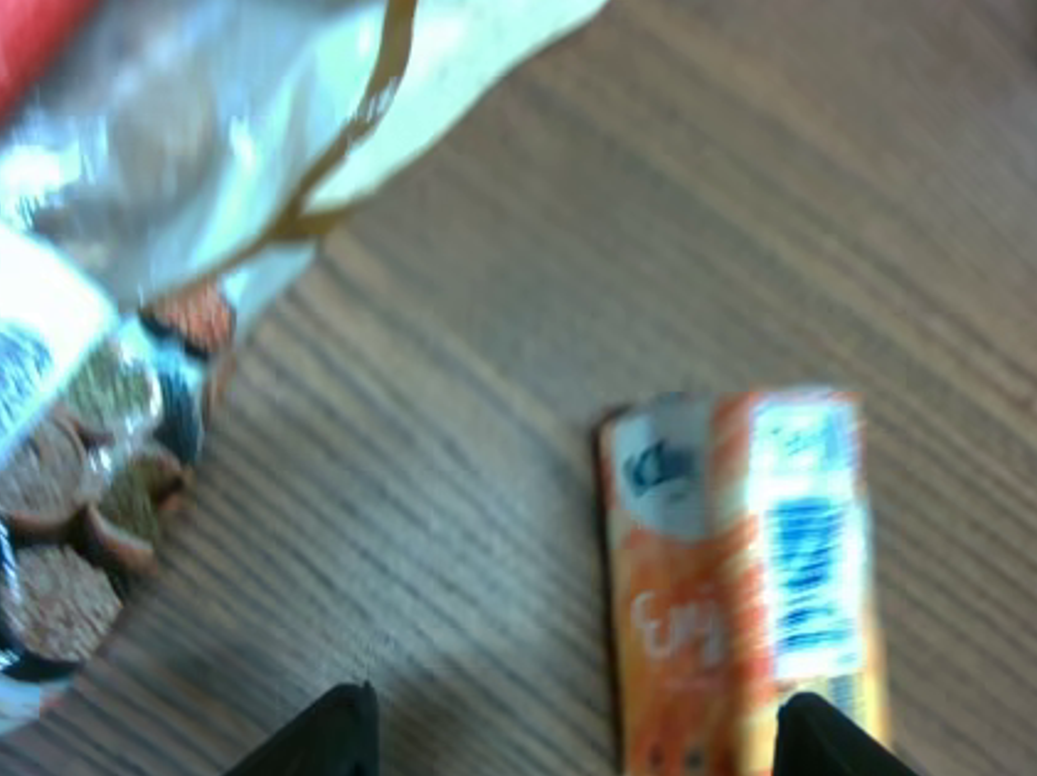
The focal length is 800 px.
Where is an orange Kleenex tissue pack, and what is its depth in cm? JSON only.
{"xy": [752, 543], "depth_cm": 13.3}
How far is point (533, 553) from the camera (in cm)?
16.7
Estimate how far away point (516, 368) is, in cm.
17.2
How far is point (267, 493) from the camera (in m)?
0.15
